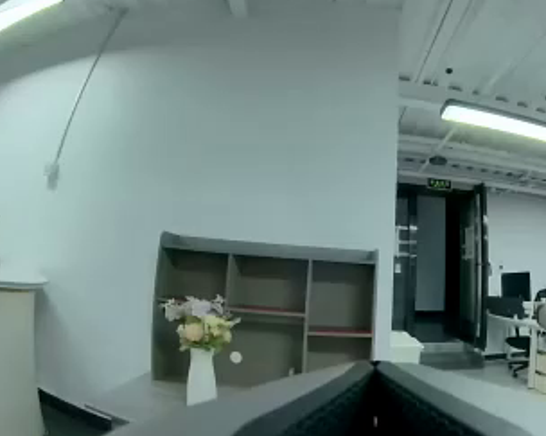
Check if the point at column 514, row 252 is closer to camera than the point at column 509, row 366. Reply YES or NO.
Answer: NO
Depth-wise, the point at column 458, row 171 or the point at column 507, row 289: which comes first?
Answer: The point at column 507, row 289
If you measured straight from the point at column 446, row 232 to the point at column 509, row 366 with a ruler, what would you get? A rough figure will do.
Answer: Roughly 2.2 m
Find the depth of the point at column 446, row 232. A rough figure will do.
Answer: Roughly 3.5 m
In three-dimensional space, how far apart are the point at column 458, row 171 and the point at column 476, row 153? A rough figure will do.
Answer: Roughly 0.7 m
I need to know if the point at column 476, row 153 is closer than 2 m to the camera. Reply YES or NO.
Answer: NO
